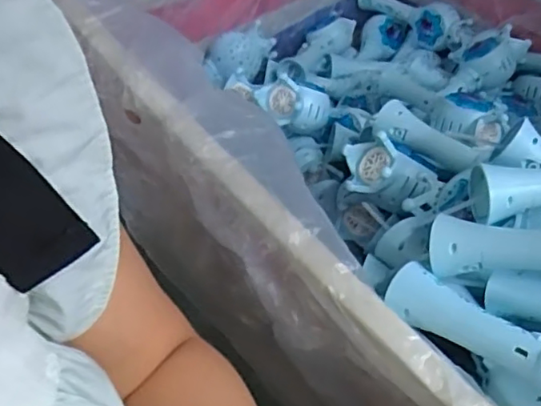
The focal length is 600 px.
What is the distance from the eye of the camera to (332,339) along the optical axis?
44.2cm

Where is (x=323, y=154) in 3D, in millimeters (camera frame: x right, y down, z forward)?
(69, -61, 743)

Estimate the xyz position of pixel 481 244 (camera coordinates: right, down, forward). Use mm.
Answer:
(154, 30, 416)

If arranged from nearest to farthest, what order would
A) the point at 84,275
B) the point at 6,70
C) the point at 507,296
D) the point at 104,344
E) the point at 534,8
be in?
1. the point at 6,70
2. the point at 84,275
3. the point at 104,344
4. the point at 507,296
5. the point at 534,8

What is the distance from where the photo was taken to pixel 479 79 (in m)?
0.803

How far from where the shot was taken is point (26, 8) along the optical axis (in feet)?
0.704

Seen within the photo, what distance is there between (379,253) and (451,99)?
27.4 centimetres

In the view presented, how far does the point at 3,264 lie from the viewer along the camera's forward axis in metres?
0.220

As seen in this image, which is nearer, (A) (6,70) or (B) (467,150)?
(A) (6,70)

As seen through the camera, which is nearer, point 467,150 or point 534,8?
point 467,150

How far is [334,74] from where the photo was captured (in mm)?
974

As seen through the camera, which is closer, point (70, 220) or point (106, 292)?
point (70, 220)

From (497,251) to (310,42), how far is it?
2.136 feet

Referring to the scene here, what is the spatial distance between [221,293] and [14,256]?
483 mm

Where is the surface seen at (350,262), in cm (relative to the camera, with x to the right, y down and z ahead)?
(6.0, 4.3, 43.4)

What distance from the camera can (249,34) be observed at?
932 millimetres

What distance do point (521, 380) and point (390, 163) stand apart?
23.1 cm

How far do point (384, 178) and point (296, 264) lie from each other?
0.475ft

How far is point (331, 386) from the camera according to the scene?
1.790 ft

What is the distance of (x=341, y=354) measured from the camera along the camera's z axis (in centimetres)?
45.5

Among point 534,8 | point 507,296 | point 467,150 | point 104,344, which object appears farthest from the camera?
point 534,8

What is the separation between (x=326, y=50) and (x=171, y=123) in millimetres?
511

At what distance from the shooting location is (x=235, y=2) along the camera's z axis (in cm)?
93.2
